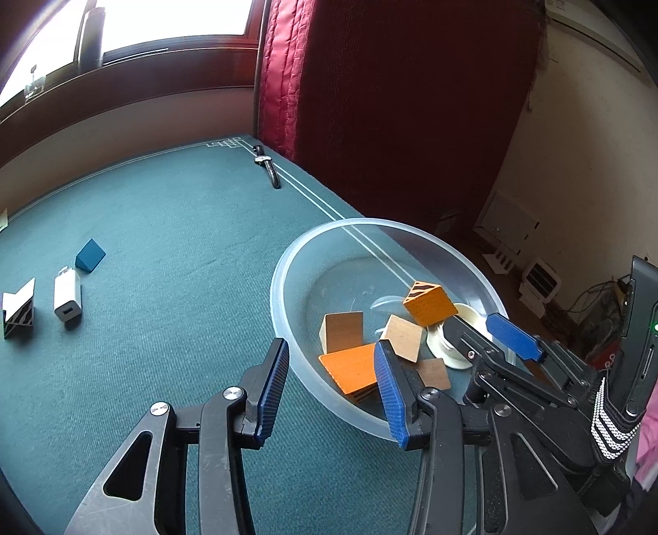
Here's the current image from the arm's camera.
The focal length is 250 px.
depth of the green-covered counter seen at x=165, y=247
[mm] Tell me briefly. Looks like 227 millimetres.
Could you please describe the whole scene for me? A teal-green surface holds a clear bowl with wooden and orange blocks inside, while a few small white and blue pieces lie off to the left. Black gripper parts with blue pads reach in from the bottom and right. A dark red padded panel and a bright window are in the background.
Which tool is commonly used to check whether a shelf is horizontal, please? A spirit level
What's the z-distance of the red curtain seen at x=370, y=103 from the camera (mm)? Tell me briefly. It's roughly 424 millimetres from the lens.
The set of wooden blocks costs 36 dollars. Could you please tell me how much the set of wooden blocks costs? The set of wooden blocks costs 36 dollars.
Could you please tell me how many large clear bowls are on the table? There is one large clear bowl on the table.
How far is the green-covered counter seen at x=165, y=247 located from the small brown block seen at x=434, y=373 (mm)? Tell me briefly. About 281 millimetres.
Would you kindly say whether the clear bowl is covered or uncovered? Uncovered, with an open top
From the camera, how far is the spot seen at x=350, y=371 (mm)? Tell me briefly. I'd estimate 145 millimetres.
